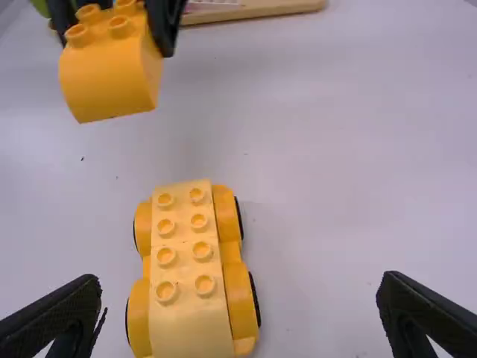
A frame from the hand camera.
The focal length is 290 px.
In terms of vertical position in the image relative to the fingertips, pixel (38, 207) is further up.
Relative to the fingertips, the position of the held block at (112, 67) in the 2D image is higher.
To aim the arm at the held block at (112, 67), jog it 46 mm to the left and 65 mm up.
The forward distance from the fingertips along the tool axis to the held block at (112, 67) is 40 mm.
